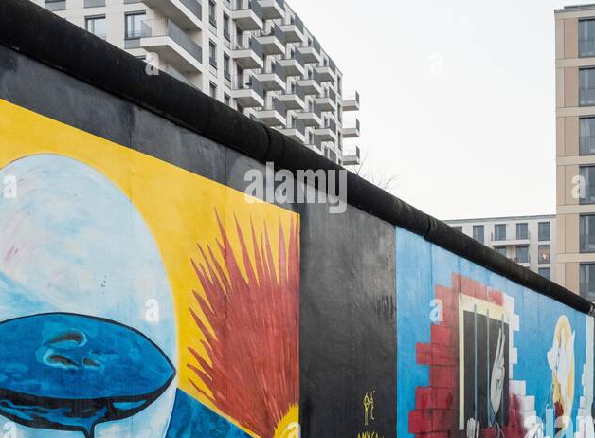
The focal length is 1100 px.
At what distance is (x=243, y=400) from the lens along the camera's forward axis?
8.79 m

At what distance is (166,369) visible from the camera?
760 cm

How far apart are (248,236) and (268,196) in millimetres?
627

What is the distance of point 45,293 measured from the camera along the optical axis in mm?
6329

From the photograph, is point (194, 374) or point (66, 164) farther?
point (194, 374)

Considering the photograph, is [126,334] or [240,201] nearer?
[126,334]

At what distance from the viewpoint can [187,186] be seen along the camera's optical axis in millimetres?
8166

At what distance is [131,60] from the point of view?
7402mm

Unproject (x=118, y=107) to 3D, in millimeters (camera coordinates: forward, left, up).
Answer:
(7339, 1191, 742)

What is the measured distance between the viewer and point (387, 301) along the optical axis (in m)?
12.3

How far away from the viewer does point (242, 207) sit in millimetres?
9071

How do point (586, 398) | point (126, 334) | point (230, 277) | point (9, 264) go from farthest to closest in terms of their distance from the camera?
point (586, 398) > point (230, 277) > point (126, 334) > point (9, 264)

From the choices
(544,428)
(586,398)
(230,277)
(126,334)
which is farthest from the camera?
(586,398)

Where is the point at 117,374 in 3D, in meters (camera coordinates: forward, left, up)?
(7.01, 1.15, -0.99)

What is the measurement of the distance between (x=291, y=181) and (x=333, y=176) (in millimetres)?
1055

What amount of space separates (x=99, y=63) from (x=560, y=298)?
16.7 metres

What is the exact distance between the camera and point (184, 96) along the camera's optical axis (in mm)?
8073

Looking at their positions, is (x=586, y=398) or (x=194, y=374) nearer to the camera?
(x=194, y=374)

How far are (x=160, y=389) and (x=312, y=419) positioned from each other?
2941 millimetres

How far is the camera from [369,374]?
38.0 ft

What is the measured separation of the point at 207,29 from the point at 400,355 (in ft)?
204

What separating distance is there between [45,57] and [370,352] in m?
6.06

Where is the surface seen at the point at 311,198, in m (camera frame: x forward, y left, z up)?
(10.59, -0.13, 0.20)
